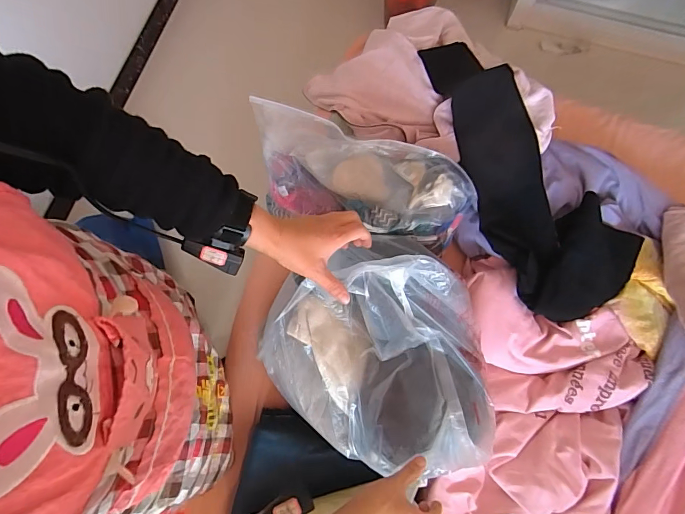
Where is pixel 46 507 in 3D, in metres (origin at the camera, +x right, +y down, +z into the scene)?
(-0.167, 0.141, 0.224)

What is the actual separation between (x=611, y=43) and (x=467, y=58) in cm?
112.1

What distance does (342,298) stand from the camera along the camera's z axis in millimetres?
494

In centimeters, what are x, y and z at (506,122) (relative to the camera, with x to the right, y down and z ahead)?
(32.6, -26.7, 78.7)

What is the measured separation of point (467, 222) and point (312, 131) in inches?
14.37

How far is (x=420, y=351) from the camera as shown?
62.5 cm

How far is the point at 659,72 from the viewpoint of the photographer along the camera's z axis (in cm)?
161.4

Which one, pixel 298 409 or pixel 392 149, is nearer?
pixel 298 409

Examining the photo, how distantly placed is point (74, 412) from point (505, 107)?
82.4 cm

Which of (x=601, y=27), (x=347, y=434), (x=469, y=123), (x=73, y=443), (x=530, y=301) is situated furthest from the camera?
(x=601, y=27)

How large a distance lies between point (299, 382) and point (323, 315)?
0.121 metres

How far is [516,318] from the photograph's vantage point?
735 mm

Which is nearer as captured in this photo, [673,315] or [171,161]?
[171,161]

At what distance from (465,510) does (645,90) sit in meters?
1.871

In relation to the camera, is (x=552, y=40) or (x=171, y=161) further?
(x=552, y=40)

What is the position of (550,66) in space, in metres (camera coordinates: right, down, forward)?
(0.894, -0.816, 1.702)

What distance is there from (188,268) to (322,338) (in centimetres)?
112.9

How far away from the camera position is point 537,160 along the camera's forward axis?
2.562 feet

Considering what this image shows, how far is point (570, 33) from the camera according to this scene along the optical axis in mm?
1583

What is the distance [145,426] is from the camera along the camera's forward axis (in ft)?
1.363

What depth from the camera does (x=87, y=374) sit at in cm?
28.4

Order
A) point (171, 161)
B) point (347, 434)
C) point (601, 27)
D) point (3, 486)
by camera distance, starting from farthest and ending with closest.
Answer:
point (601, 27)
point (347, 434)
point (171, 161)
point (3, 486)

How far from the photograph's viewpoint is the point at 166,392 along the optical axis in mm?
439
